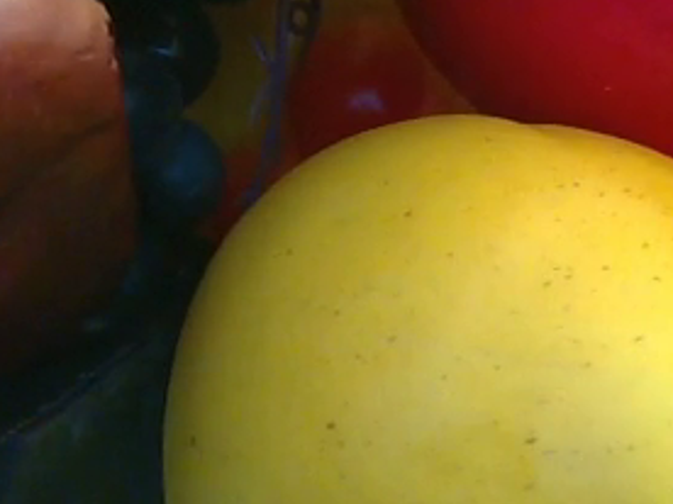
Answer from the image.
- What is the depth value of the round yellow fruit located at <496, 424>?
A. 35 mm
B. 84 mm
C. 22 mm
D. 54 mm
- B
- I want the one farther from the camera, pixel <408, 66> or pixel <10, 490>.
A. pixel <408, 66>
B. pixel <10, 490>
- A
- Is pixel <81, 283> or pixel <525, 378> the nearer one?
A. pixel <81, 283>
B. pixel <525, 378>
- B
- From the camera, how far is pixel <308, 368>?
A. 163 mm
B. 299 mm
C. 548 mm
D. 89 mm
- D
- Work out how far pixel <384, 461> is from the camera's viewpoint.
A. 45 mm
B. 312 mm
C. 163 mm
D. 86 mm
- D
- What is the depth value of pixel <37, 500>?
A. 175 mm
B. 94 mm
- B
